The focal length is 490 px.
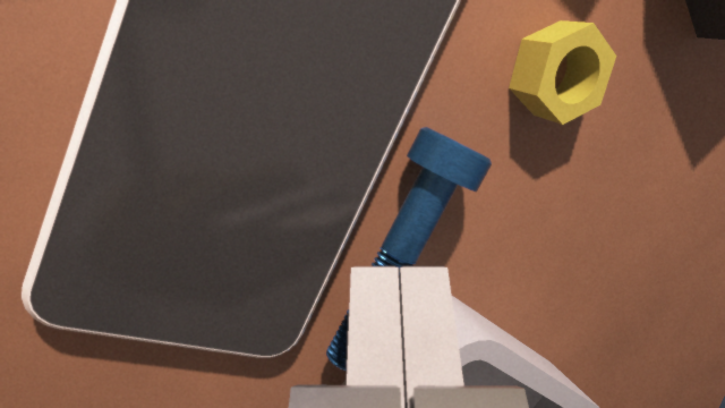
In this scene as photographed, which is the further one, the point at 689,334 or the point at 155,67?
the point at 689,334

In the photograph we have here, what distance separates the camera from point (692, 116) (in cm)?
19.2

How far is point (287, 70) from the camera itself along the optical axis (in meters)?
0.12

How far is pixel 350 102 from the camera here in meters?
0.13

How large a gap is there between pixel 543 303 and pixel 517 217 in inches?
1.80

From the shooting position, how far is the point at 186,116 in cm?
11.5

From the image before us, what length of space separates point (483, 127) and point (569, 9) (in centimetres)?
4.4

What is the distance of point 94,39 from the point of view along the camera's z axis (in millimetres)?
109

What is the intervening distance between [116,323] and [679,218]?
0.22 m

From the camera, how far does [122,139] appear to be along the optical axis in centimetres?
11.2

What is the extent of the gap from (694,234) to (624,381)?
81mm

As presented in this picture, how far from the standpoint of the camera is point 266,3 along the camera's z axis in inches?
4.42

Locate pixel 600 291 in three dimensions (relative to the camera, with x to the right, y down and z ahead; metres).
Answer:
(0.102, 0.038, 0.212)

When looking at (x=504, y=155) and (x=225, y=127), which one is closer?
(x=225, y=127)

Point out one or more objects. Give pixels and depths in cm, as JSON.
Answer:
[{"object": "nut", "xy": [577, 78], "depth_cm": 15.7}, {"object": "bolt", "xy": [420, 210], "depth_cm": 14.0}, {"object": "phone", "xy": [224, 166], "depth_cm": 12.2}]

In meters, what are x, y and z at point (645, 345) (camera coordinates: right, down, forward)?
(0.137, 0.069, 0.240)

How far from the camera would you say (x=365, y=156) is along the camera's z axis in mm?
136

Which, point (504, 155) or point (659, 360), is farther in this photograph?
point (659, 360)
